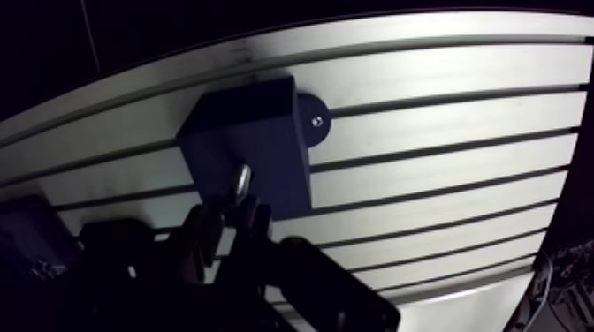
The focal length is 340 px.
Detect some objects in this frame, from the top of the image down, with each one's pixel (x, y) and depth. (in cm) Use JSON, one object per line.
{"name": "dark blue box", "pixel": [257, 125], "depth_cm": 19.8}
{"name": "dark blue box", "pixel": [35, 244], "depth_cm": 36.2}

